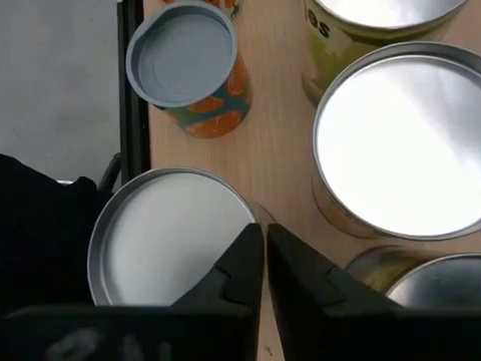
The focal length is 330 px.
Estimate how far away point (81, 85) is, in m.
1.211
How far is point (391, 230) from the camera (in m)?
0.107
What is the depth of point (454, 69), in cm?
11.3
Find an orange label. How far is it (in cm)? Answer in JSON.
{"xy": [217, 124], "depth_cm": 20.6}
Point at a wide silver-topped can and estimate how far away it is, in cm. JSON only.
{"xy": [418, 135], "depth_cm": 11.3}
